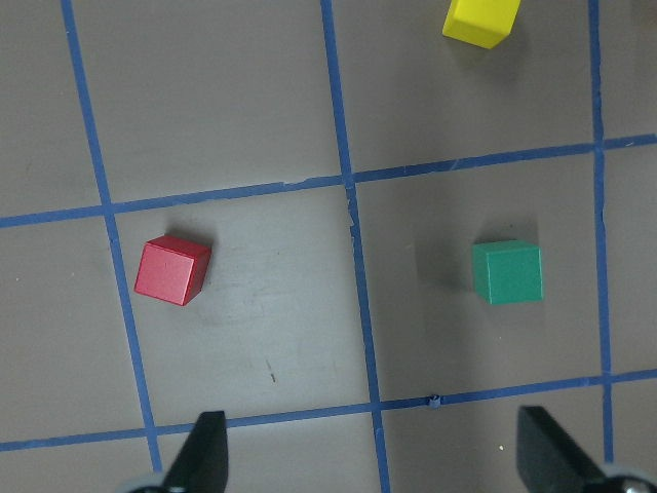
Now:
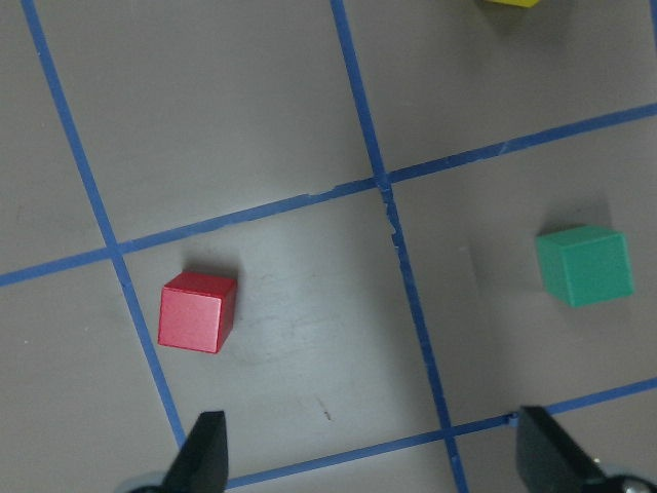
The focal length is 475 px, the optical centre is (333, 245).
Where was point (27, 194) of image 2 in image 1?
[38, 148]
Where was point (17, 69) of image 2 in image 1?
[46, 39]
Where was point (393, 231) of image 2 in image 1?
[352, 224]
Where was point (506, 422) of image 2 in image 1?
[427, 403]
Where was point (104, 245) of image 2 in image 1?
[99, 204]
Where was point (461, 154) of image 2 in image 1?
[417, 166]
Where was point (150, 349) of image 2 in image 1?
[126, 299]
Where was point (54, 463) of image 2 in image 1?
[26, 391]
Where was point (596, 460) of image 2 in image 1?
[503, 448]
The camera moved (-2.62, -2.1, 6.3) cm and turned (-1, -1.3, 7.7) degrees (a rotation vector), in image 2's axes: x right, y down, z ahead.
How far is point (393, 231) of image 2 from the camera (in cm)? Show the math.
In image 1: (352, 224)
Lens distortion: small
Without the rotation = (352, 224) rotated by (1, 1.3, -7.7) degrees = (359, 213)
Disparity in x = 359 − 393 = -34 px
Pixels from centre = 359 − 333 = 26 px
Depth = (focal length × move right − pixels from centre × move ahead) ÷ disparity = (475 × (-2.62) − 26 × 6.3) ÷ (-34) = (-1244.5 − 163.8) ÷ (-34) = -1408.3 ÷ (-34) = 41.4 cm
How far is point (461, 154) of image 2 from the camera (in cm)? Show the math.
In image 1: (417, 166)
Lens distortion: small
Without the rotation = (417, 166) rotated by (1, 1.3, -7.7) degrees = (416, 146)
Disparity in x = 416 − 461 = -45 px
Pixels from centre = 416 − 333 = 83 px
Depth = (focal length × move right − pixels from centre × move ahead) ÷ disparity = (475 × (-2.62) − 83 × 6.3) ÷ (-45) = (-1244.5 − 522.9) ÷ (-45) = -1767.4 ÷ (-45) = 39.3 cm
